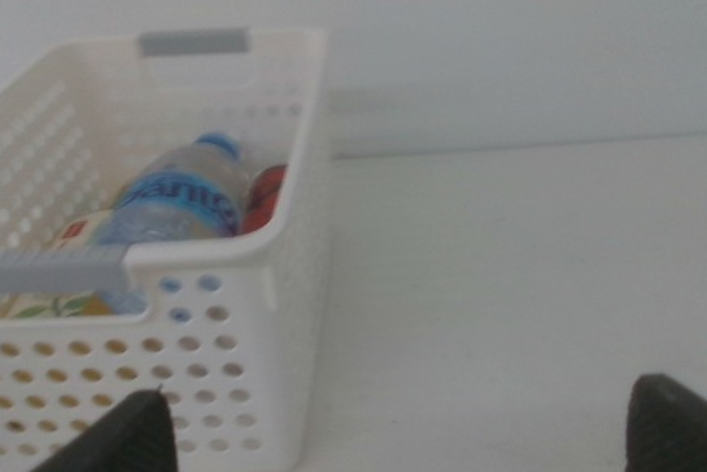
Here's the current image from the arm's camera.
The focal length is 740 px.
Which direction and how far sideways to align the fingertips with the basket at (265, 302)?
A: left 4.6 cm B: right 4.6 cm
A
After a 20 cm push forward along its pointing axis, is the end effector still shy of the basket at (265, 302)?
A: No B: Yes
A
